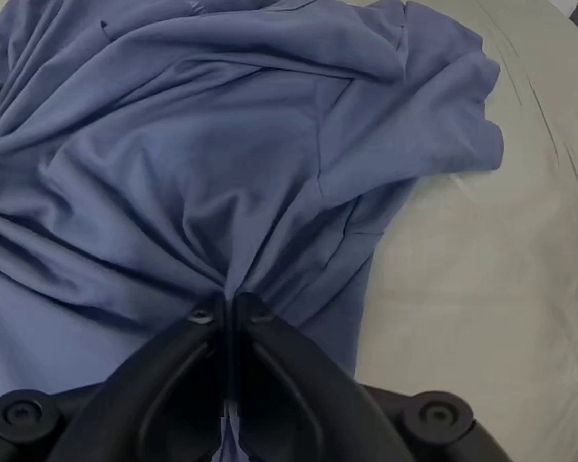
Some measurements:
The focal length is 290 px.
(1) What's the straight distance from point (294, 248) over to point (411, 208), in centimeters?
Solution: Roughly 6.8 cm.
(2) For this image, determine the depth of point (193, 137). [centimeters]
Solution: Estimated at 12.0 cm.
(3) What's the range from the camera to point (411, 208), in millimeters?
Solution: 146 mm or so.
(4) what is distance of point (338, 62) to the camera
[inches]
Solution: That's 5.2 in.
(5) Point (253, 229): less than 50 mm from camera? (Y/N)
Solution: N
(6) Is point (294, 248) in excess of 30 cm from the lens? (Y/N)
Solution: N
